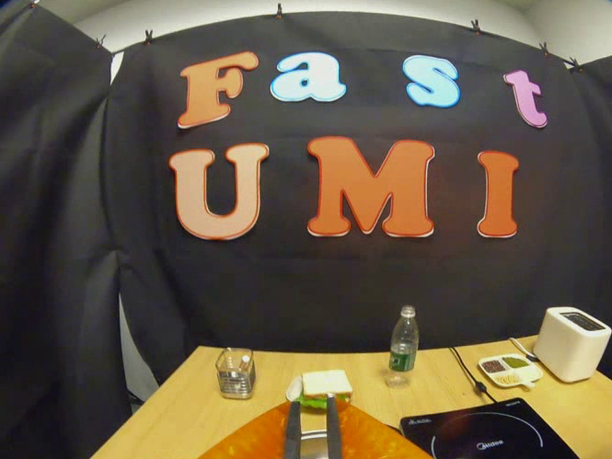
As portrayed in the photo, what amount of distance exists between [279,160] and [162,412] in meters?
0.778

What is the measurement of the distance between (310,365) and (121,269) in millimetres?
743

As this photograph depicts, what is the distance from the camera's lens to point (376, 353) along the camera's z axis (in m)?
0.736

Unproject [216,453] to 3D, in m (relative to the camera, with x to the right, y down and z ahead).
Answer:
(-0.035, 0.097, 0.078)

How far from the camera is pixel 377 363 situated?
0.681m

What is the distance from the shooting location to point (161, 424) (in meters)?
0.399

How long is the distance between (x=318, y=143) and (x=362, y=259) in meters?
0.390

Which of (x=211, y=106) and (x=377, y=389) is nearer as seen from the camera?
(x=377, y=389)

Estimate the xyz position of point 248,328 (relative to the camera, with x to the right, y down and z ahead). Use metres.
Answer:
(-0.182, 0.349, 0.854)

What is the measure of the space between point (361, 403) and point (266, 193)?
65.7 centimetres

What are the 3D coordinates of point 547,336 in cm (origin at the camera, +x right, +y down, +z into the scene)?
(62.8, 29.3, 52.2)

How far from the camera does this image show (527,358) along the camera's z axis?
1.810ft

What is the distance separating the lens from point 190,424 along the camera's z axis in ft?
1.369

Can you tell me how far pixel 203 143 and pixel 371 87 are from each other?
21.41 inches

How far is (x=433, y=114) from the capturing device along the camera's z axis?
0.761 metres

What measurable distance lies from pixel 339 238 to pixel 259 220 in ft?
0.766

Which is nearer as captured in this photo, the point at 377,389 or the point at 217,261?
the point at 377,389

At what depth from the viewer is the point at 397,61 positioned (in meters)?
0.772

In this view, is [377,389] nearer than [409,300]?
Yes

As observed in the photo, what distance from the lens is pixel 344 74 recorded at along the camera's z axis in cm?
80.0

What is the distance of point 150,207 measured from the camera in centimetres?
90.3
